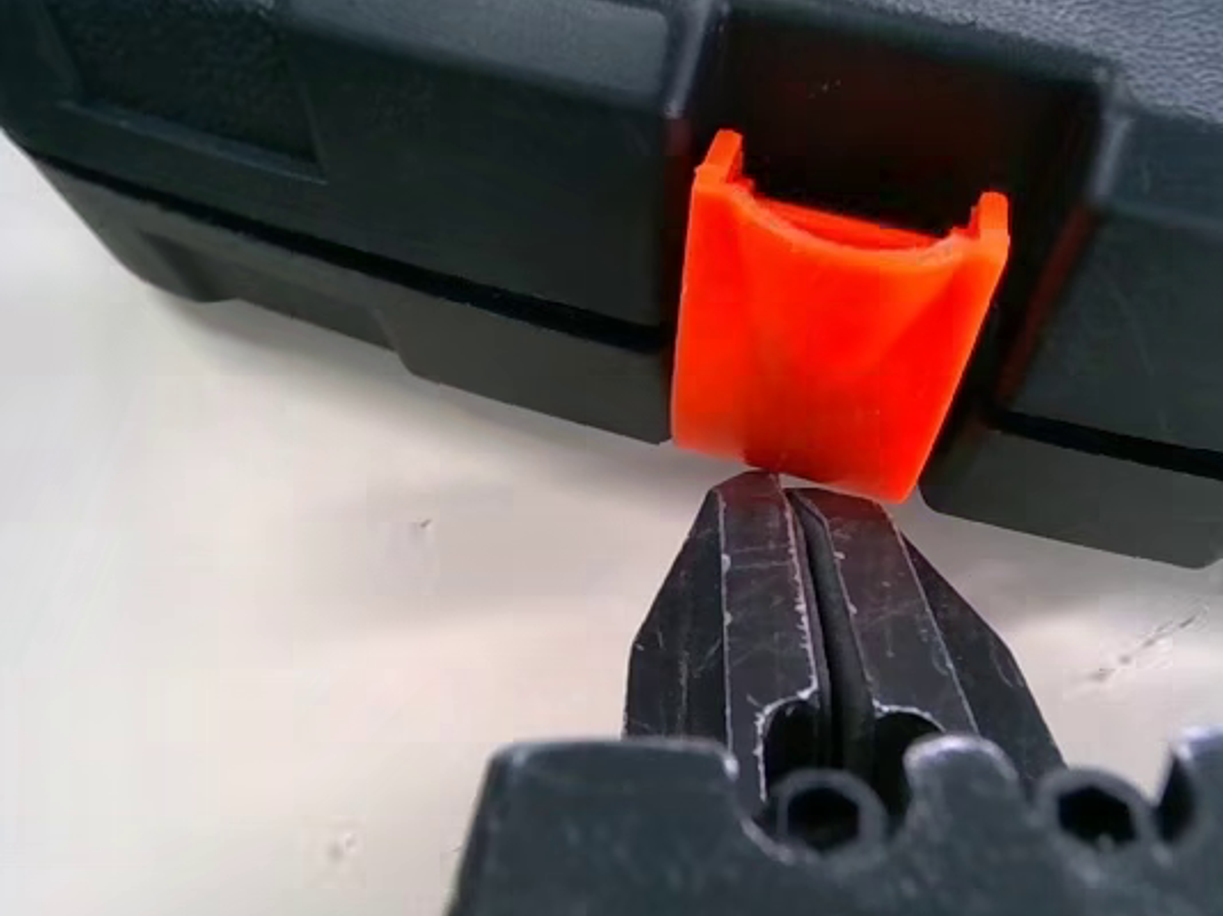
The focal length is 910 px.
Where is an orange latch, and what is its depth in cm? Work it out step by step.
Pixel: (834, 340)
Endpoints: (681, 286), (971, 354)
Size in pixels = sqrt((971 - 681)^2 + (354 - 286)^2) = 298 px
Actual size: about 2.5 cm
Distance from the camera = focal length * actual size / size in pixels = 910 * 2.5 / 298 = 7.6 cm
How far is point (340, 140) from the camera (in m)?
0.081
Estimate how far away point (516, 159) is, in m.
0.077
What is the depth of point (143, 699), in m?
0.108
